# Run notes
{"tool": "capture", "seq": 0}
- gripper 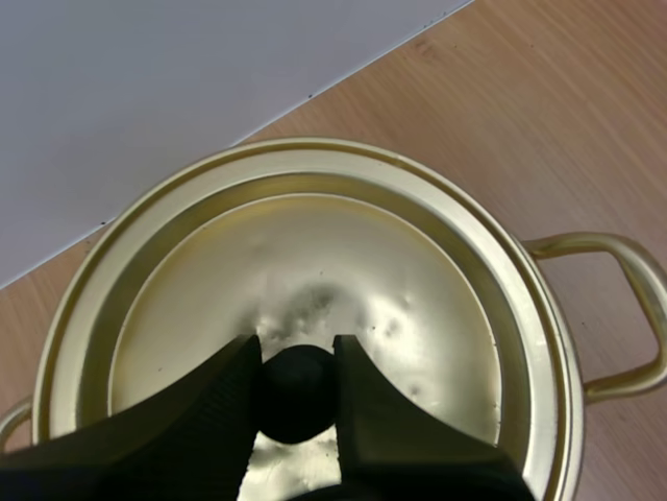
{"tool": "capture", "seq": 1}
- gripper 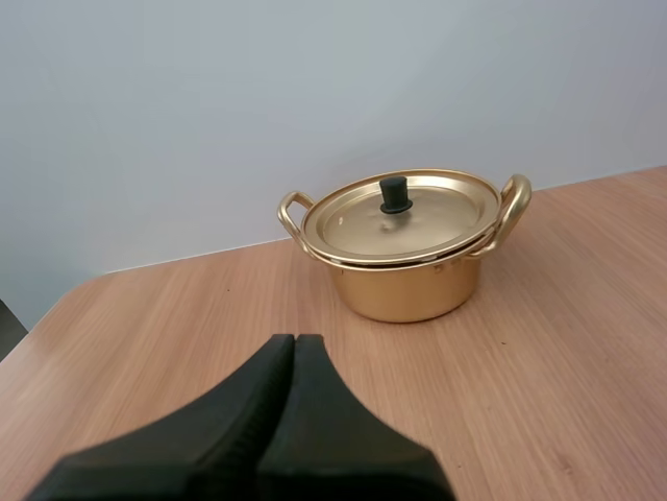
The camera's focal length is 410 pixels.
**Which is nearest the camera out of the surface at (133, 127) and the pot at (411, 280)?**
The pot at (411, 280).

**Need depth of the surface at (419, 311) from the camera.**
31 cm.

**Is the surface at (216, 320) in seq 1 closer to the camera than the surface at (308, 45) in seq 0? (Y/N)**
N.

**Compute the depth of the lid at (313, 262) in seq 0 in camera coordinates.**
14 cm.

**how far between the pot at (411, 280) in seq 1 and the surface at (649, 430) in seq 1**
16 cm.

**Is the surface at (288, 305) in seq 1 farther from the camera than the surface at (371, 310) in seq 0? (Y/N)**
Y.

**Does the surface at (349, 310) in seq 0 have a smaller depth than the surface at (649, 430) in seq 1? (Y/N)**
Y.

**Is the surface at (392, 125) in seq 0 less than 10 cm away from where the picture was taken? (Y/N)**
N.

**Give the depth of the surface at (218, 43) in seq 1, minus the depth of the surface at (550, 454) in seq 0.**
27 cm.

